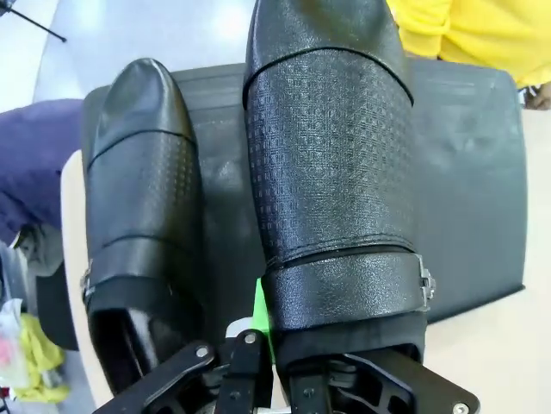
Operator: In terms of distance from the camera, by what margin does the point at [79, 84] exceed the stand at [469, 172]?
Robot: 995 mm
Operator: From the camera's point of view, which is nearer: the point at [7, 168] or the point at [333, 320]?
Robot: the point at [333, 320]
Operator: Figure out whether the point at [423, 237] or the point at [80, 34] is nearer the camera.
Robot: the point at [423, 237]
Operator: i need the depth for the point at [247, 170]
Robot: 239 mm
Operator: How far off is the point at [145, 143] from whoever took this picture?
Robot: 191 mm
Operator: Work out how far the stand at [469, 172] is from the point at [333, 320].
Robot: 247 mm
